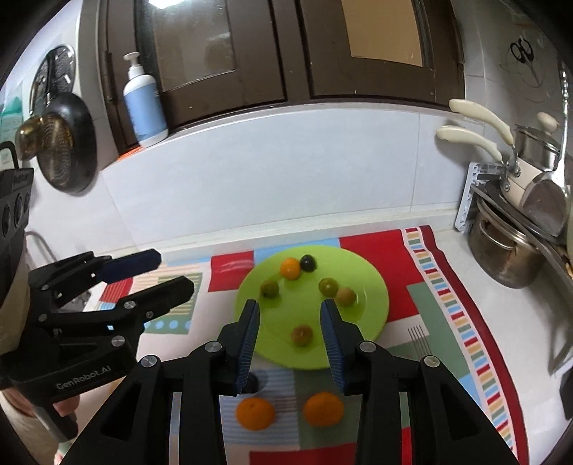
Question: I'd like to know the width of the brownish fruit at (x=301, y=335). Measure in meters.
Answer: Looks like 0.027 meters.

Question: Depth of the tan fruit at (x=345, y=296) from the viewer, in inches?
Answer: About 11.6 inches from the camera.

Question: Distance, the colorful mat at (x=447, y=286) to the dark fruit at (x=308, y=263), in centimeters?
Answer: About 24.4 centimeters.

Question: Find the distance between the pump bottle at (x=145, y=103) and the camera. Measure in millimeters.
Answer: About 245 millimeters.

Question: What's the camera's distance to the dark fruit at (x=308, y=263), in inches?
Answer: About 13.8 inches.

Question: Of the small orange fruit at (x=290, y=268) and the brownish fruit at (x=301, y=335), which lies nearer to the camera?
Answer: Pretty sure it's the brownish fruit.

